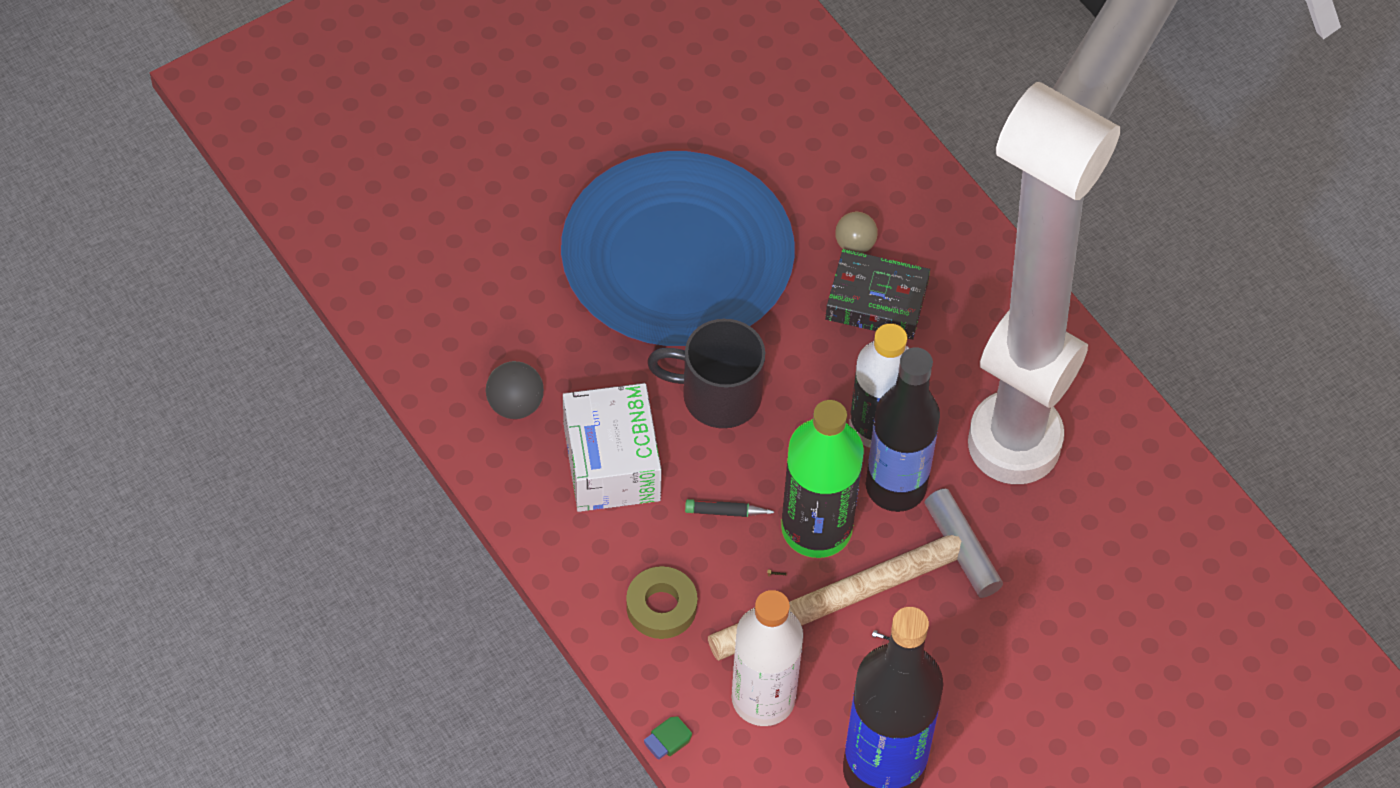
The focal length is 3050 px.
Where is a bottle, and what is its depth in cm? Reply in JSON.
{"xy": [904, 436], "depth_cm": 283.3}
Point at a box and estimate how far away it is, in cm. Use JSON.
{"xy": [877, 292], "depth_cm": 304.9}
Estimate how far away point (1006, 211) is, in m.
3.93
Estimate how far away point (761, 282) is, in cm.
307.0
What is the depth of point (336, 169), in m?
3.14
